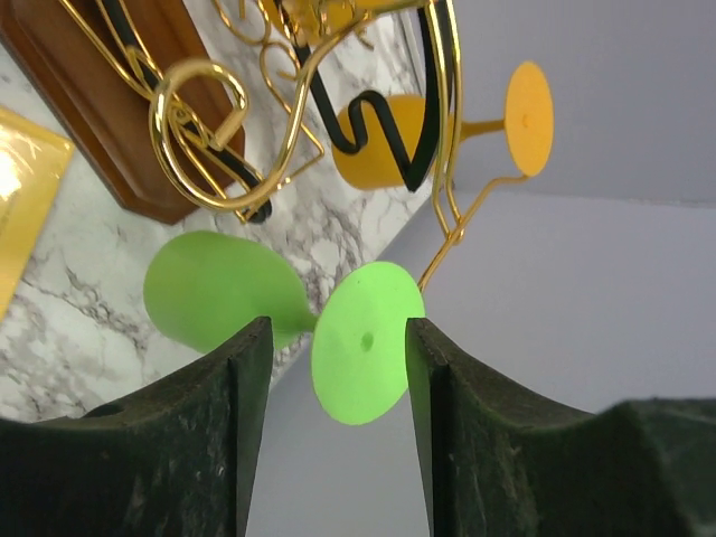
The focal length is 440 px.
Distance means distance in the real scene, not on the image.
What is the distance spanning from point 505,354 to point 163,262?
38.4 cm

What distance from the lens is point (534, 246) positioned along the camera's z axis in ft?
2.02

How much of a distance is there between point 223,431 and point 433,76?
0.559 ft

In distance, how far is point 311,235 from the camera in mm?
540

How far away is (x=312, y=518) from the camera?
0.44 meters

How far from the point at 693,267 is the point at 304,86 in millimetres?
528

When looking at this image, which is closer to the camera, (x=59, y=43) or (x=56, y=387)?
(x=59, y=43)

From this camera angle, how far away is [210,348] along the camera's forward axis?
25.4 centimetres

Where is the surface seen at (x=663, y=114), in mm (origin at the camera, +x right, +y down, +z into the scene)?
(359, -184, 514)

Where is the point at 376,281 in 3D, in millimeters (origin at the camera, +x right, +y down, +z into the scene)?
(7, 5, 198)

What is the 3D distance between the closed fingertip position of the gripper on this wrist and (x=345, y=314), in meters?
0.04

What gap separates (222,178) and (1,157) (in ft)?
0.55

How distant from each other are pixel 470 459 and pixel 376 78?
1.896 feet

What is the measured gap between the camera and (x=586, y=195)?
64.5 cm

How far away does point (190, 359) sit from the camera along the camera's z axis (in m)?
0.45

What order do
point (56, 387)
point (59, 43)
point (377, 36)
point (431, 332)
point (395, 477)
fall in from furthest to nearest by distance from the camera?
point (377, 36), point (395, 477), point (56, 387), point (59, 43), point (431, 332)

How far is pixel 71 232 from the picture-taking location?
34.6 centimetres

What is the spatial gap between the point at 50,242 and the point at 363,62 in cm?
40.5

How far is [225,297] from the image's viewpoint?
0.787ft

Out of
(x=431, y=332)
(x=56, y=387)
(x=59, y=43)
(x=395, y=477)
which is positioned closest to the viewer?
(x=431, y=332)

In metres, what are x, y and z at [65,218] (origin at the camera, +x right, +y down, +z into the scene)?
(-0.231, -0.041, 0.341)

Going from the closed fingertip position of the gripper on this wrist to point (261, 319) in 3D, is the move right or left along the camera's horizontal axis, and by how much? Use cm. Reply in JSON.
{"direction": "left", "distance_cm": 2.5}

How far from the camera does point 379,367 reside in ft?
0.69

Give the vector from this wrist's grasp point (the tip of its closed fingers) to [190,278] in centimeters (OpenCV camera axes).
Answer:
(-9.2, -1.4, 10.6)

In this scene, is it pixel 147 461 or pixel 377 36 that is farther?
pixel 377 36

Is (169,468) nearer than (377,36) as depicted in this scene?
Yes

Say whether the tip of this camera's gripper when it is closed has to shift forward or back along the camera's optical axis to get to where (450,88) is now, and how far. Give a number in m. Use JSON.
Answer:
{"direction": "forward", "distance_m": 0.051}
